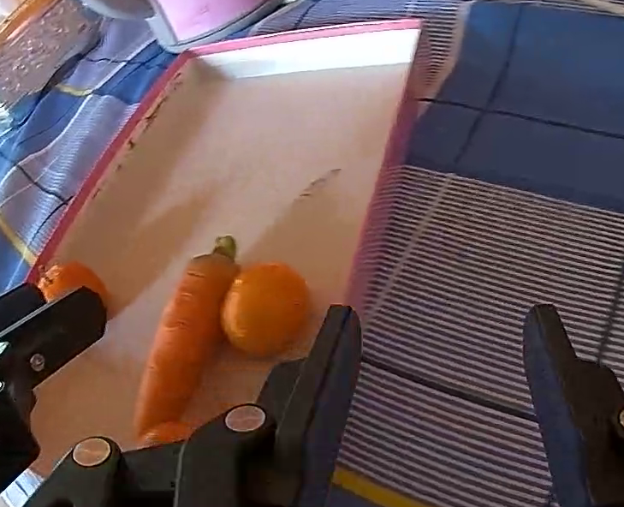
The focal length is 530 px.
camera-nearest of the point at (99, 172) and the blue checked tablecloth located at (623, 112): blue checked tablecloth located at (623, 112)
measured depth of the point at (508, 123) (millimetres): 261
closest between the point at (86, 20) and the point at (509, 253): point at (509, 253)
